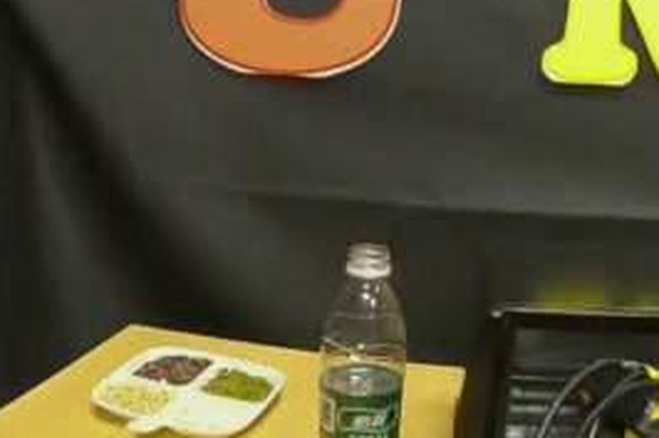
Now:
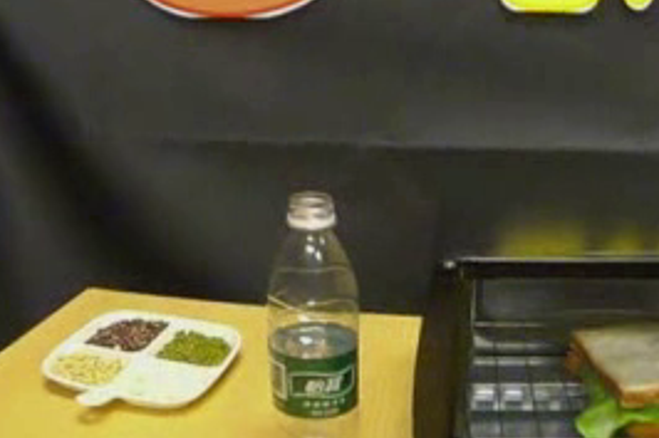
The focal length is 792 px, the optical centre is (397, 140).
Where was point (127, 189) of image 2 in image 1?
[177, 233]
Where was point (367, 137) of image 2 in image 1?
[409, 196]
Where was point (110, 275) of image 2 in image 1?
[156, 313]
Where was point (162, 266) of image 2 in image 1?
[208, 307]
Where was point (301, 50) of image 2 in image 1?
[350, 110]
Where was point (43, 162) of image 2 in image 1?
[92, 200]
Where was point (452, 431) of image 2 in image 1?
out of view
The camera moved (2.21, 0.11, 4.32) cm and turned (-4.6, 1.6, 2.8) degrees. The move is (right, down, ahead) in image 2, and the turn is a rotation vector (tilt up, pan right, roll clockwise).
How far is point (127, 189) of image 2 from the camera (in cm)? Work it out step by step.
Match in image 1: (177, 233)
Lens distortion: too large to triangulate
Estimated depth: about 88.5 cm
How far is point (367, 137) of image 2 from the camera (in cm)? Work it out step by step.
Match in image 1: (409, 196)
Lens distortion: too large to triangulate
Estimated depth: about 87.1 cm
